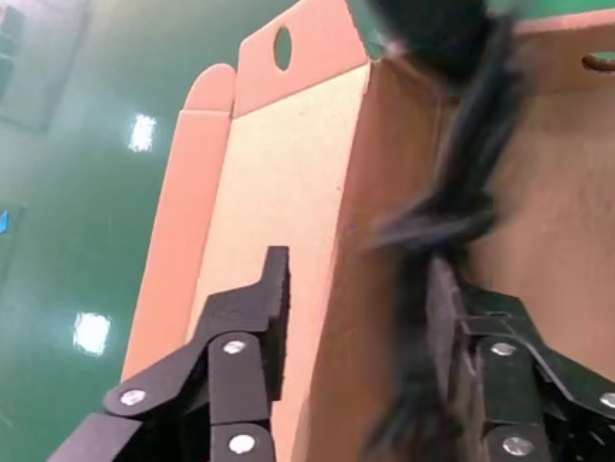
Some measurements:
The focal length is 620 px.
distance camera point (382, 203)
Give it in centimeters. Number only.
26.5
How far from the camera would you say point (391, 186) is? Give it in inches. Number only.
10.5
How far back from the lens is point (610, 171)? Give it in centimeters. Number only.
23.5
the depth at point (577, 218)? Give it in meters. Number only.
0.239
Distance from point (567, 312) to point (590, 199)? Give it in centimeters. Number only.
4.5
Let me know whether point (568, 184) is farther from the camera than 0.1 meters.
Yes.
